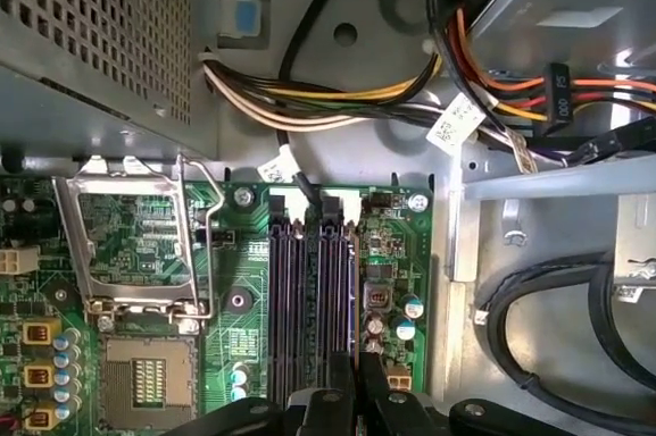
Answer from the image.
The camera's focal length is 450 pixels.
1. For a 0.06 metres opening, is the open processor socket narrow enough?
yes
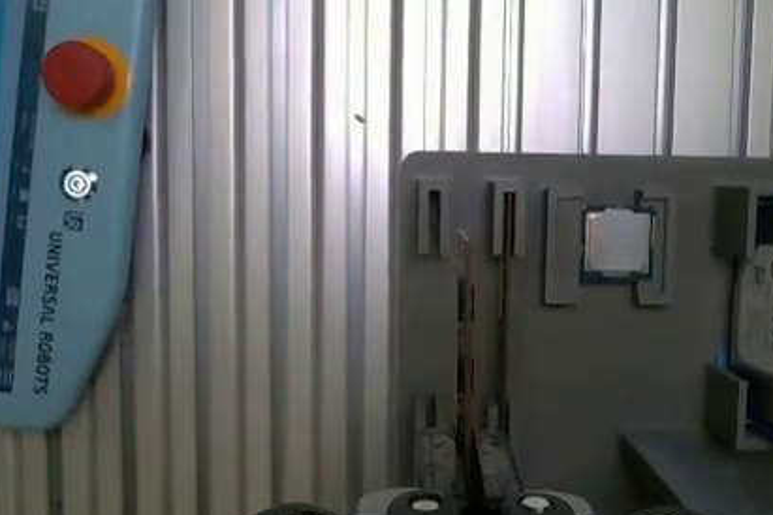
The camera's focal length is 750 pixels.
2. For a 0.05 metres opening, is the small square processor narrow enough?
yes
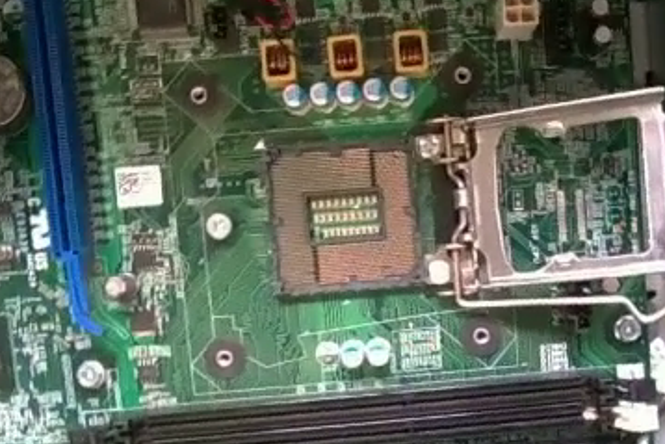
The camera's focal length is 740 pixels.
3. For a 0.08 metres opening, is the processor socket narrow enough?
yes
